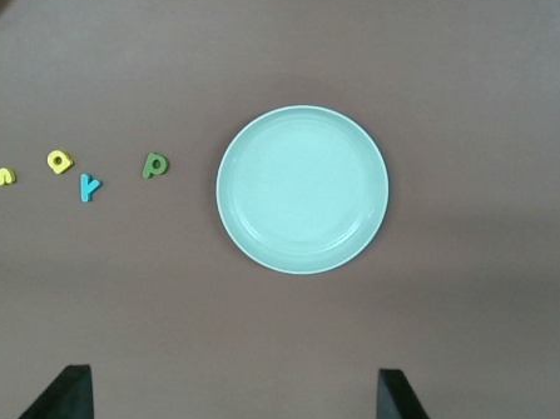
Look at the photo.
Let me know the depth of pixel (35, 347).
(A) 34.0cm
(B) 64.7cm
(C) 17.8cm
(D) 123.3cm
B
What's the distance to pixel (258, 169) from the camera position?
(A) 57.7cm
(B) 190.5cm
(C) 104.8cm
A
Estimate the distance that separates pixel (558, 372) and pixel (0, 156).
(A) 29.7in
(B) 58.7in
A
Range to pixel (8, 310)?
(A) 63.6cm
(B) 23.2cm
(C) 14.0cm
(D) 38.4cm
A
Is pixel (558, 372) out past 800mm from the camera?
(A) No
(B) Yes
A
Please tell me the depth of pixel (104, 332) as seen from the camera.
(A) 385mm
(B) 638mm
B
